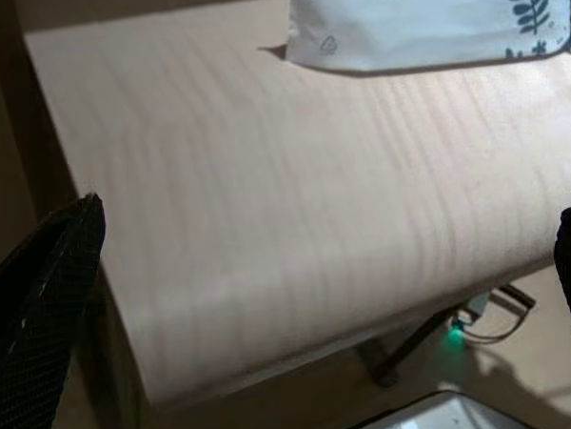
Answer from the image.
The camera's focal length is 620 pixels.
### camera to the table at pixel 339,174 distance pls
It's about 32.6 cm away.

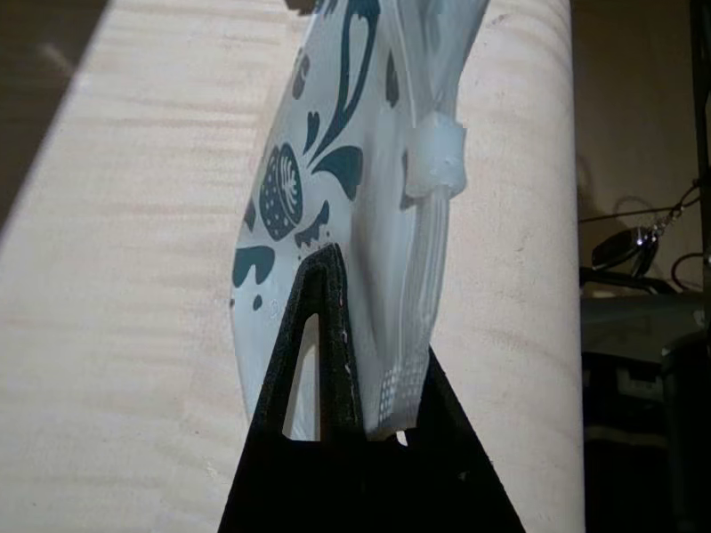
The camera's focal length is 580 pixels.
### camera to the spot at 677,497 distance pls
It's about 45.5 cm away.

